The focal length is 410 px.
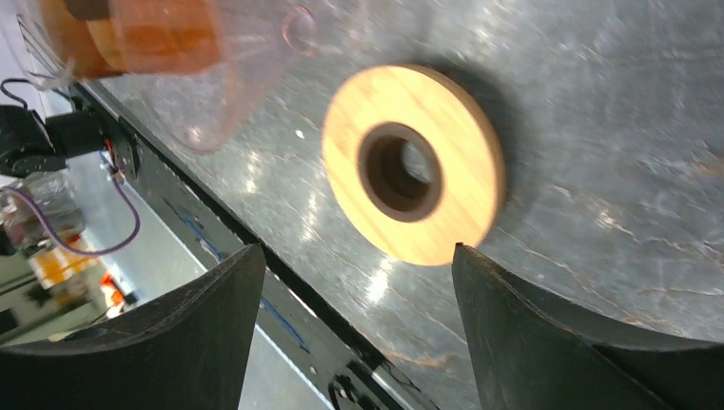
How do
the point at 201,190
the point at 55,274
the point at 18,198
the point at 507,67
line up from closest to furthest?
1. the point at 507,67
2. the point at 201,190
3. the point at 18,198
4. the point at 55,274

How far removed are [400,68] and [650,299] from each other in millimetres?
168

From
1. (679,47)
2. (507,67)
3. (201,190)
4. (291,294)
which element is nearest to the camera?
(679,47)

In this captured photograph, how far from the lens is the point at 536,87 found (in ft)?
0.64

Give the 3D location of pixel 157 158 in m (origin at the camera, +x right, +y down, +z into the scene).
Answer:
(-0.266, -0.061, 0.532)

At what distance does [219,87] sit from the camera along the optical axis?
0.37 meters

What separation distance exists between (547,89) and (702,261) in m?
0.10

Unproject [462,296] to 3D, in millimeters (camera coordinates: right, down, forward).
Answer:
(33, 30, 135)

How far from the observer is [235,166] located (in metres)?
0.41

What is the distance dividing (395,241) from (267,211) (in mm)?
183

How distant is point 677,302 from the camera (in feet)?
0.62

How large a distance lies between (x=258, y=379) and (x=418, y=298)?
39.6 cm

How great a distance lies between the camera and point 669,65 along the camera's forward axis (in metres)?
0.16

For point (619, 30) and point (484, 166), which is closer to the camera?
point (619, 30)

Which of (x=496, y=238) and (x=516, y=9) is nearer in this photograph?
(x=516, y=9)

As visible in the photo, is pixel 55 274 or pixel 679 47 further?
pixel 55 274

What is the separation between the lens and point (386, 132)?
231 millimetres

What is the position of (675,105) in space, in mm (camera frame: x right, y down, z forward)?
(125, -40, 162)

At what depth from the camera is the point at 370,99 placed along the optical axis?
9.07 inches

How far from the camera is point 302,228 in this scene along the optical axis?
0.37 metres

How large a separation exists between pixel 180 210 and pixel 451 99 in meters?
0.45

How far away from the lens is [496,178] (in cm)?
20.0

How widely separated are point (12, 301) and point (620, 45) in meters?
7.22
